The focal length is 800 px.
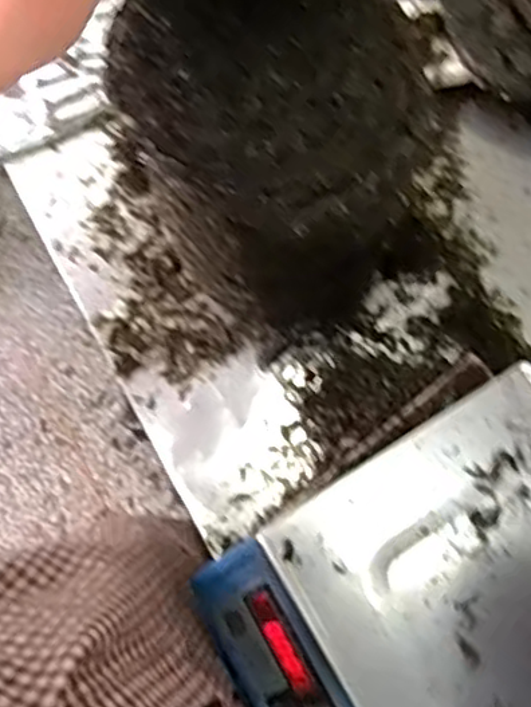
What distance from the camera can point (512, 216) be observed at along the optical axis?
31.82 inches

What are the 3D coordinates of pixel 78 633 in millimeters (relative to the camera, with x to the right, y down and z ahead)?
(-97, 145, 436)

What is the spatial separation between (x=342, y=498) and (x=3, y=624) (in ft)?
0.747

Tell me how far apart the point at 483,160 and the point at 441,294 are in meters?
0.159

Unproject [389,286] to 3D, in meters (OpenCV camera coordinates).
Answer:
(0.123, -0.067, 0.786)

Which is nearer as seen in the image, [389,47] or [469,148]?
[389,47]

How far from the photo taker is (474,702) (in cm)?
53.2

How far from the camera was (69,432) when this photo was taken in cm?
144.7

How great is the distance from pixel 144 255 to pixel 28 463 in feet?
2.494

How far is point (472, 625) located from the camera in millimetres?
540

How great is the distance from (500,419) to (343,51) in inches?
10.82

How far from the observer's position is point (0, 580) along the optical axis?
493 millimetres

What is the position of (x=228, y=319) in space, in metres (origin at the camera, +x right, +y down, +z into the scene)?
(-0.035, -0.034, 0.789)

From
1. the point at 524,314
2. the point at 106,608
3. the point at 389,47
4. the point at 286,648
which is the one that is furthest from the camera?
the point at 524,314

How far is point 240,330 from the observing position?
0.786 meters

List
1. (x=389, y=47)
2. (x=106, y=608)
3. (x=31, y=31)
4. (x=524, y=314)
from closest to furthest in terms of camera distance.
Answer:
(x=31, y=31) < (x=106, y=608) < (x=389, y=47) < (x=524, y=314)

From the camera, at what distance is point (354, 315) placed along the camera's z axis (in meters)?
0.783

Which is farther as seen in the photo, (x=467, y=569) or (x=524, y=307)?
(x=524, y=307)

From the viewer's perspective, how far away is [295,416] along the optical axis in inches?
30.21

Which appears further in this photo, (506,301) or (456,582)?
(506,301)

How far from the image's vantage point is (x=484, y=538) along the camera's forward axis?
21.63 inches

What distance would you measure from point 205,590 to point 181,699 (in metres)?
0.147

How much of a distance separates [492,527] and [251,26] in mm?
376
